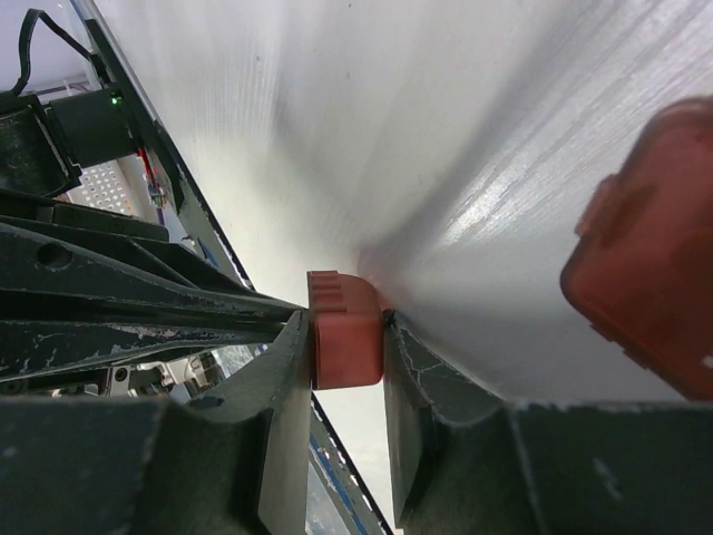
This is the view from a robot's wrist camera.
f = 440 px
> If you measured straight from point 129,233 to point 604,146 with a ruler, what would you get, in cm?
Around 17.7 centimetres.
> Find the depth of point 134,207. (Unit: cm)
Estimated at 72.2 centimetres.
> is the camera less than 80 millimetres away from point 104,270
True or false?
False.
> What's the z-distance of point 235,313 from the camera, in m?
Roughly 0.147 metres.
